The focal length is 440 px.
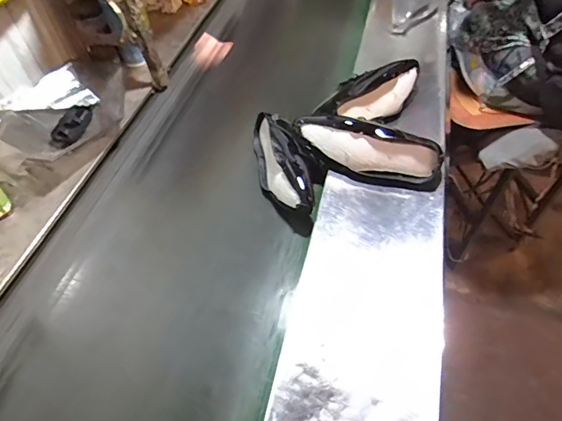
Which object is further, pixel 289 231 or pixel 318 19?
pixel 318 19

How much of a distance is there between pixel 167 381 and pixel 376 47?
3.325ft

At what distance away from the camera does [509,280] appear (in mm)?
1467

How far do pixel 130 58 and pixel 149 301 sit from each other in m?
0.674

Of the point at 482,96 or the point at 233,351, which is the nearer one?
the point at 233,351

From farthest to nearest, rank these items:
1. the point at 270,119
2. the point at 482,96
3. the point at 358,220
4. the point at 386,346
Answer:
the point at 482,96
the point at 270,119
the point at 358,220
the point at 386,346

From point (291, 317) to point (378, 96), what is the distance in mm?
516

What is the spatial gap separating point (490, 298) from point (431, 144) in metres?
0.921

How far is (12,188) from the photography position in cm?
88.7

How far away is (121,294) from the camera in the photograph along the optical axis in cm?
75.4

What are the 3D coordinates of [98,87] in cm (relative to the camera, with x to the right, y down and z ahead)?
(-42.6, -28.9, 105.4)

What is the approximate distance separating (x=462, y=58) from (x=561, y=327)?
94.4 cm

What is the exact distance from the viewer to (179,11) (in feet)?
4.183

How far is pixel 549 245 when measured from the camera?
144.0cm

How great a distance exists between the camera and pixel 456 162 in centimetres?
156.7

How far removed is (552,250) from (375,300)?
1.049 metres

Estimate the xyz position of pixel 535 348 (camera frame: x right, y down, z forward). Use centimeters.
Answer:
(84.3, 45.7, 140.0)

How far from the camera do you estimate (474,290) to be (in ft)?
4.941

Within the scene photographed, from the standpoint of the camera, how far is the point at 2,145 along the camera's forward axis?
84.4 centimetres

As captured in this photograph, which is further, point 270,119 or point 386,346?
point 270,119

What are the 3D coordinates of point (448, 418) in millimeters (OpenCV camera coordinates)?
(496, 617, 1263)

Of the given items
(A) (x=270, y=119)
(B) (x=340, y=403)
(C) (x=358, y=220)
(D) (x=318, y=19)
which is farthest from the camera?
(D) (x=318, y=19)

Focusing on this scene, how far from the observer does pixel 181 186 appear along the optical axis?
3.066ft
